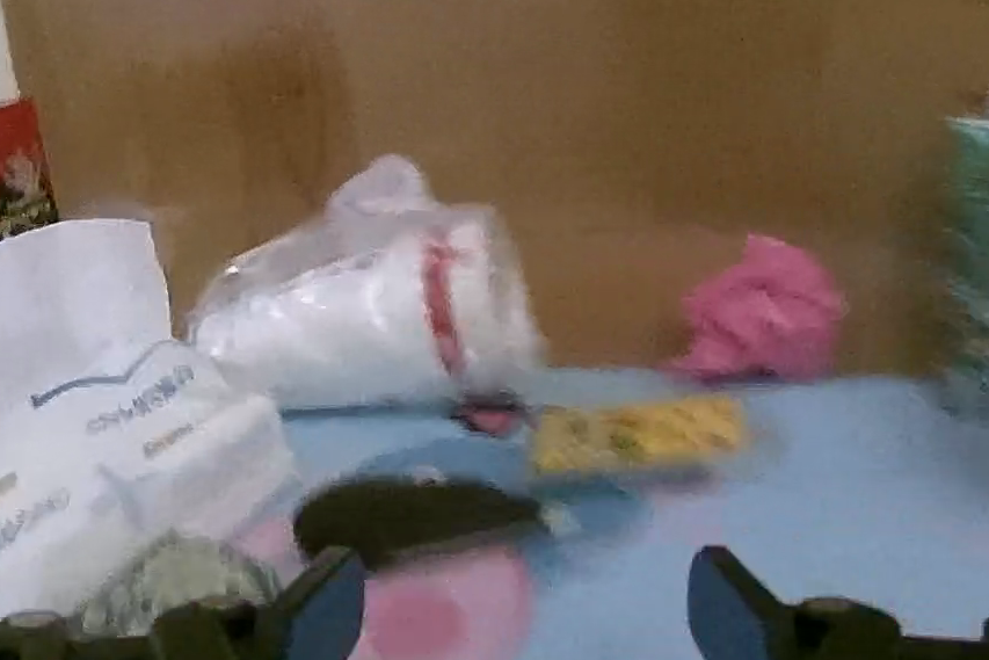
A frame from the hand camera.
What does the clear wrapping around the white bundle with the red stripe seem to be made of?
It seems to be made of thin, clear plastic.
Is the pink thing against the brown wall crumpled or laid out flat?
It is crumpled up.
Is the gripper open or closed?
The gripper is open, with a wide gap between its two fingers.
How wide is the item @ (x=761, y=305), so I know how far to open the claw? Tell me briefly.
About 70mm across.
